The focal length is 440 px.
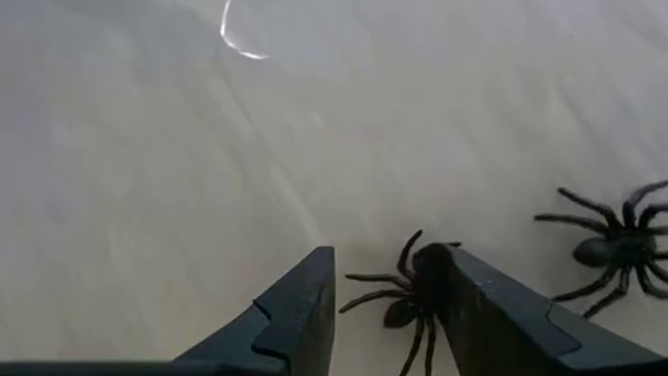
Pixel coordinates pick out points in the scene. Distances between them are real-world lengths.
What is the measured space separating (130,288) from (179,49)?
7.1cm

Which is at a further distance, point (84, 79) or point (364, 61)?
point (84, 79)

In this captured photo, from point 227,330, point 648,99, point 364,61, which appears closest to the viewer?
point 227,330

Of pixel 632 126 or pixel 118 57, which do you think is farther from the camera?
pixel 118 57

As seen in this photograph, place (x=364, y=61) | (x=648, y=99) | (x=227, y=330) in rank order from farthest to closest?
1. (x=364, y=61)
2. (x=648, y=99)
3. (x=227, y=330)

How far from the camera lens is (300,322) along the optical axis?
6.8cm

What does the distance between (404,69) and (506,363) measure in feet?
0.226

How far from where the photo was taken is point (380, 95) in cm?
10.8

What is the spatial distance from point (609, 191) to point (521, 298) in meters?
0.034

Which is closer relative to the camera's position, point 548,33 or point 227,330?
point 227,330

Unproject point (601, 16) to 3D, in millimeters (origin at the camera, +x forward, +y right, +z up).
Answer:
(92, 58, 37)

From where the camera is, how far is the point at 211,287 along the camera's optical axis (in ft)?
0.397

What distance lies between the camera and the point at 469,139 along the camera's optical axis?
0.329ft

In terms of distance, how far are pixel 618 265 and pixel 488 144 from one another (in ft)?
0.122

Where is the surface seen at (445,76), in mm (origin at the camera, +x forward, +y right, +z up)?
(103, 26, 26)

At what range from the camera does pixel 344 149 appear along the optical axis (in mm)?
110

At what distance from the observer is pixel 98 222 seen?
0.445 feet

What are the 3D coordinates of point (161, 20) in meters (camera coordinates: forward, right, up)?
(0.132, -0.050, 0.049)

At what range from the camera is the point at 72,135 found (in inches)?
5.54

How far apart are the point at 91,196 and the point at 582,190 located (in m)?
0.135

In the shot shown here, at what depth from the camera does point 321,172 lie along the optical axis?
11.2 cm

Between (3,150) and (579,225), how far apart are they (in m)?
0.174

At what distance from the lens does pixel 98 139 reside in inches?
5.40
